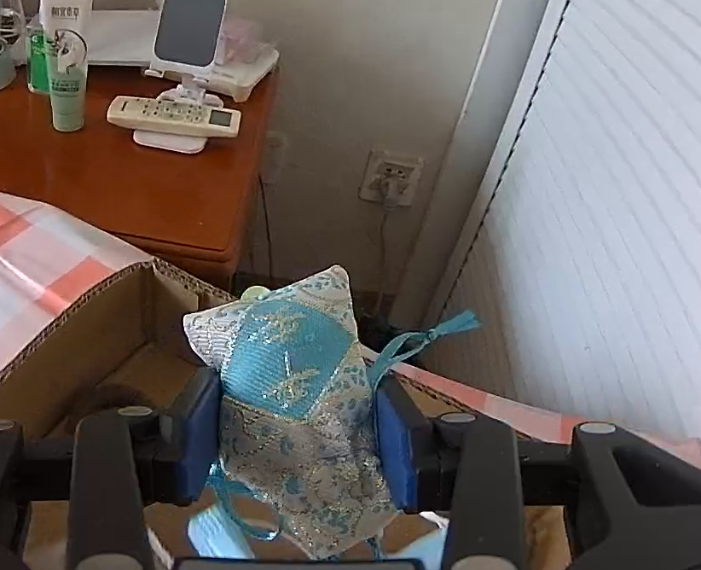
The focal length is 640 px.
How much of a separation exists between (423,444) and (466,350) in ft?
2.69

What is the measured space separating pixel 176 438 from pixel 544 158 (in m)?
0.70

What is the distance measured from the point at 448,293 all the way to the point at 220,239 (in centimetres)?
57.0

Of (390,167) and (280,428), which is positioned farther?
(390,167)

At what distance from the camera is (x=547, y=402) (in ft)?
2.08

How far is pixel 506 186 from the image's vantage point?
83.9cm

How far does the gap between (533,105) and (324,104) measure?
11.56 inches

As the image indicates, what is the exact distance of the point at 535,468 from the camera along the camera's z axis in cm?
9.6

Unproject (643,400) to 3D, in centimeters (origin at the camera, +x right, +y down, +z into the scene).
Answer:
(23.6, 9.5, 46.8)

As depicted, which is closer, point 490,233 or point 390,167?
point 490,233

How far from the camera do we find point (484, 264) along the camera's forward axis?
89.5 cm

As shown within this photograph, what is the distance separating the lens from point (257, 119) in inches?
26.55

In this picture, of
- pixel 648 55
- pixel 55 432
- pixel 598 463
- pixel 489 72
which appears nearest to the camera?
pixel 598 463

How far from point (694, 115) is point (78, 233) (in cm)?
47.3

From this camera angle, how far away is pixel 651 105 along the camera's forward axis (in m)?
0.50

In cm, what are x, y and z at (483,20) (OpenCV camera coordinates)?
(18.2, -34.7, 78.2)

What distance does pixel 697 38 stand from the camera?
0.43 meters

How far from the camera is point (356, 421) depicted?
13.4 cm

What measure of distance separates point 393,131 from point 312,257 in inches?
10.55

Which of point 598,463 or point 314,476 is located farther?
point 314,476

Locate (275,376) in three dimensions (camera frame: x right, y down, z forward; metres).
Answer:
(-0.015, 0.019, 0.132)

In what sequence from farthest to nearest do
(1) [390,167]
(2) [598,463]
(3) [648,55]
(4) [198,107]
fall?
(1) [390,167], (4) [198,107], (3) [648,55], (2) [598,463]

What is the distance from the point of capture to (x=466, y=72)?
83.6 cm
